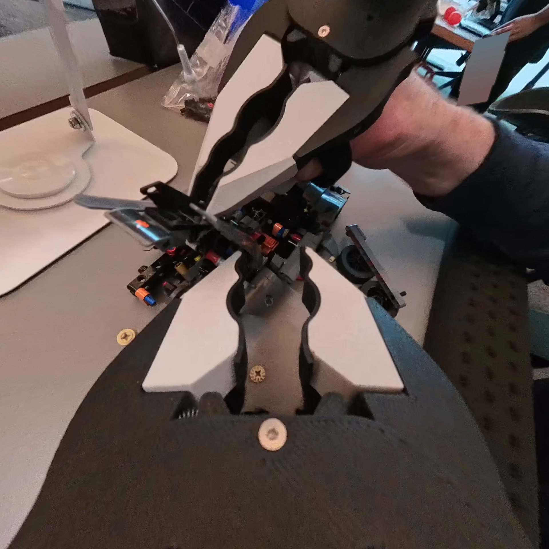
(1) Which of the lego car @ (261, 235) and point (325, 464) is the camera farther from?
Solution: the lego car @ (261, 235)
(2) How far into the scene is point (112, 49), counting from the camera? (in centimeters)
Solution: 35.2 cm
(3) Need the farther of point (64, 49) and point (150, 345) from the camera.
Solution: point (64, 49)
